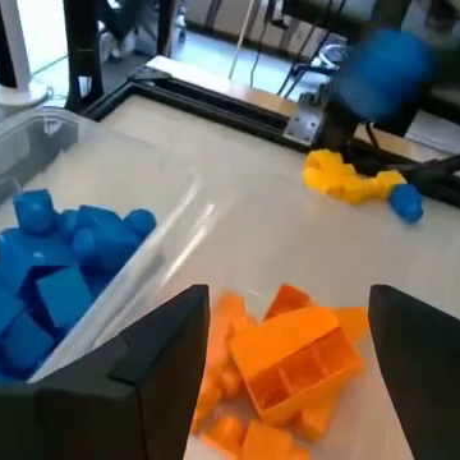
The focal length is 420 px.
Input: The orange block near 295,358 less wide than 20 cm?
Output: yes
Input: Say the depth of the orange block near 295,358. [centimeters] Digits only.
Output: 34.7
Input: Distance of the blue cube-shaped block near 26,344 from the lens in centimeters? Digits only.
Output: 31.0
